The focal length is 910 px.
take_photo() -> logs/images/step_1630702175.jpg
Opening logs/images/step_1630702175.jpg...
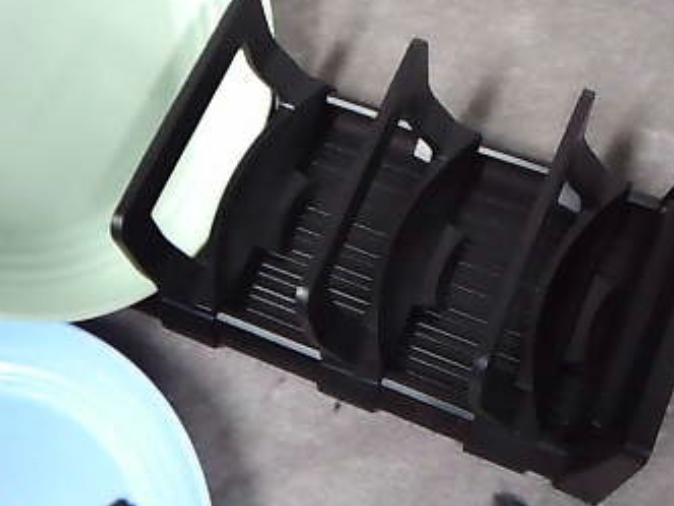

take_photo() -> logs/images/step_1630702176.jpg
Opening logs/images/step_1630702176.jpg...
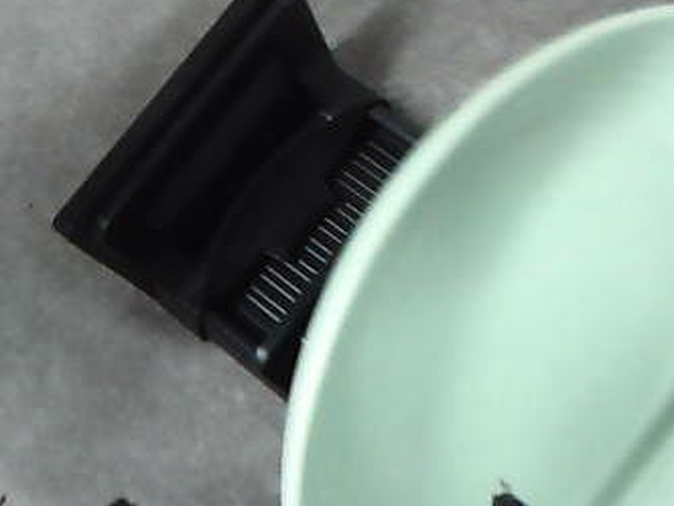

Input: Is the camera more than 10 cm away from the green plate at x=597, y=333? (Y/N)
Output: Y
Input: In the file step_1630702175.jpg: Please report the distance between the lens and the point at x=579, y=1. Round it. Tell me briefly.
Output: Estimated at 41 cm.
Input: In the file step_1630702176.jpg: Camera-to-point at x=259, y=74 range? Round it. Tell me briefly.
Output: The point at x=259, y=74 sits about 32 cm away.
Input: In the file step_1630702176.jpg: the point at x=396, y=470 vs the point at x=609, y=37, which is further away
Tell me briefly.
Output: I think the point at x=396, y=470.
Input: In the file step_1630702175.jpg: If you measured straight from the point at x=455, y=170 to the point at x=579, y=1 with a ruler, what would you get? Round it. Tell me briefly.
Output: The distance is about 12 cm.
